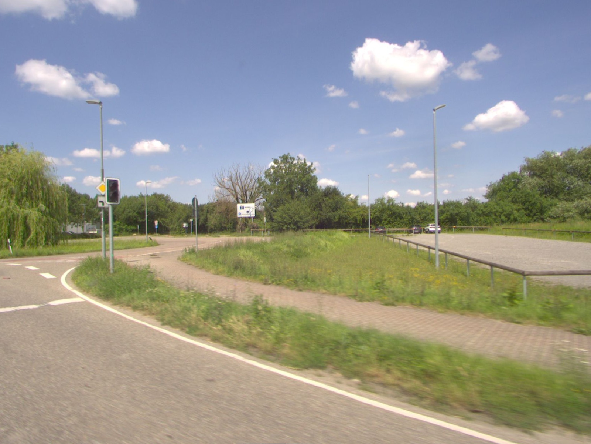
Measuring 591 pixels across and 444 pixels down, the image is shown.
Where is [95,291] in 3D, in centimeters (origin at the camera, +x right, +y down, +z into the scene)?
(-468, 155, 818)

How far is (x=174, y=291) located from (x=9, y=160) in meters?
33.4

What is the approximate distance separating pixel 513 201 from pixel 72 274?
71919 mm

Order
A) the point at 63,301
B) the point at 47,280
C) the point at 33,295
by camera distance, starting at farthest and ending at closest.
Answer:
the point at 47,280
the point at 33,295
the point at 63,301

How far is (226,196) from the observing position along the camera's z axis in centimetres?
7737

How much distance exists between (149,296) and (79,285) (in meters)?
3.59

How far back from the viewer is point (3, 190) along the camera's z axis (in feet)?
102

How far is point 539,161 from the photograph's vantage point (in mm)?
67680

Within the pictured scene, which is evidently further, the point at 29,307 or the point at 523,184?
the point at 523,184

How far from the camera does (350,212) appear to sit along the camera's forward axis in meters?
66.1

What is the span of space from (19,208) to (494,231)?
190 feet

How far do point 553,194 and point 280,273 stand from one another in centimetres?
7181

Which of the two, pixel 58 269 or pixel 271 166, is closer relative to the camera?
pixel 58 269

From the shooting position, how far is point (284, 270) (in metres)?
10.6

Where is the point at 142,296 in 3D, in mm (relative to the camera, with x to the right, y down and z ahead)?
(-3138, 1472, 7203)

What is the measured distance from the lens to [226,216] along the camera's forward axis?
2891 inches

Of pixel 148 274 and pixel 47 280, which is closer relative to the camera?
pixel 148 274

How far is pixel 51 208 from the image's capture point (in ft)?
111

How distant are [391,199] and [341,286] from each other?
58281 mm

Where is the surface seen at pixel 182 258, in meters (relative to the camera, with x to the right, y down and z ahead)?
(-5.46, 1.69, 17.21)

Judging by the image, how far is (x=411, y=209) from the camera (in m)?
65.4

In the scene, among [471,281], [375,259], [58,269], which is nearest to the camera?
[58,269]

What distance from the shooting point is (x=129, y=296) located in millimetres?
7497
